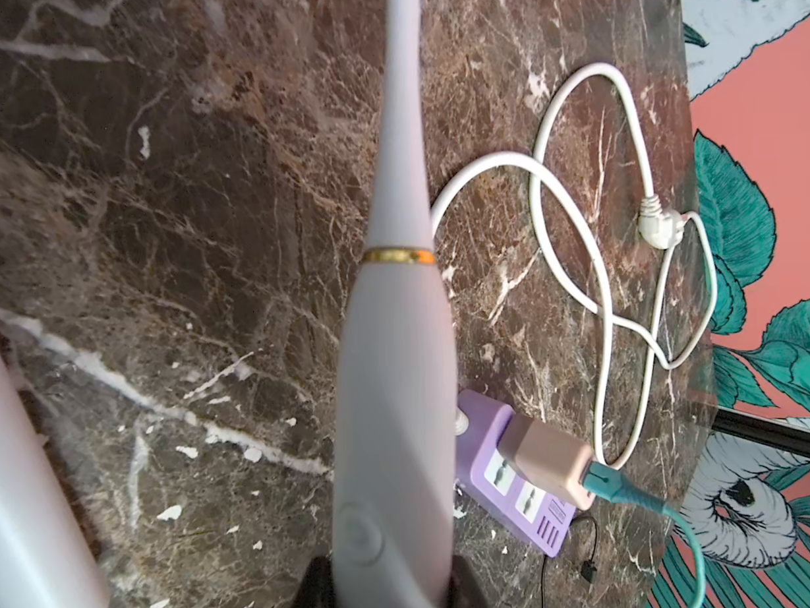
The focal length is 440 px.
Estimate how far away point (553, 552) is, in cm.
33.8
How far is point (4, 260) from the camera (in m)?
0.127
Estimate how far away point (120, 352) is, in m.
0.150
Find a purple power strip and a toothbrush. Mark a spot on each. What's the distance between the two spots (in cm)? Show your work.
Purple power strip: pixel (520, 506), depth: about 29.3 cm
Toothbrush: pixel (397, 363), depth: about 7.2 cm
Gap across the image: about 13.5 cm
Depth gap = 29.3 - 7.2 = 22.1 cm
Straight-line distance = sqrt(gap across the image^2 + depth gap^2) = sqrt(13.5^2 + 22.1^2) = 25.9 cm
